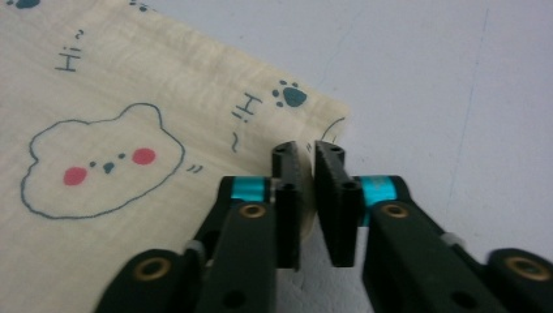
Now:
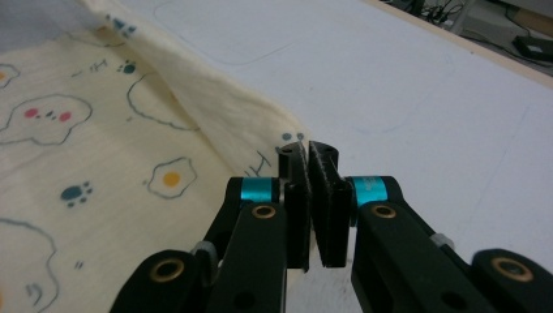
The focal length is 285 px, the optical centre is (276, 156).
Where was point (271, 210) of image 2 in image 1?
on the gripper
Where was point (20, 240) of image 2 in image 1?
out of view
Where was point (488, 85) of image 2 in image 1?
out of view
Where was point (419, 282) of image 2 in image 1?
on the gripper
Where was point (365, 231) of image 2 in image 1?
on the gripper
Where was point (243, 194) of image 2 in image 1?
on the gripper
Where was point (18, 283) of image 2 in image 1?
out of view
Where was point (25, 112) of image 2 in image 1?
out of view
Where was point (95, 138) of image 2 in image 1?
out of view
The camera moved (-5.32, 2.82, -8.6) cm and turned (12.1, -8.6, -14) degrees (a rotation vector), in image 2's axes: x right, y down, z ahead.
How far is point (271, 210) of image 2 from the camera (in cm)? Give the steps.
In image 1: it moves with the camera, so can't triangulate
Estimated depth: about 7.0 cm
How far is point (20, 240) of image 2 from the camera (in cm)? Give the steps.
In image 1: out of view, so can't triangulate
Estimated depth: about 14.3 cm
